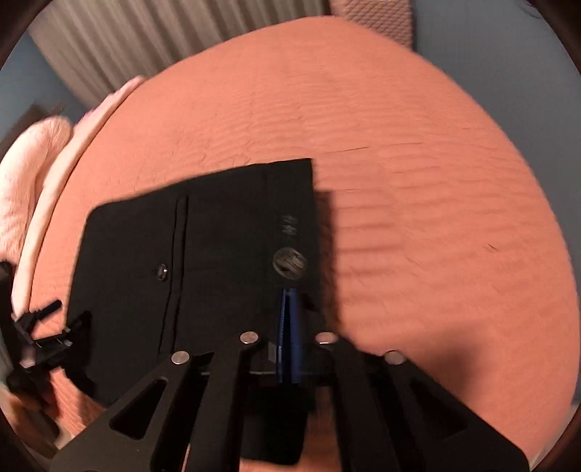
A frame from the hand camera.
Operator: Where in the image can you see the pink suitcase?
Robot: Not in frame
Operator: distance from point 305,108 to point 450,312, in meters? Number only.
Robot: 0.283
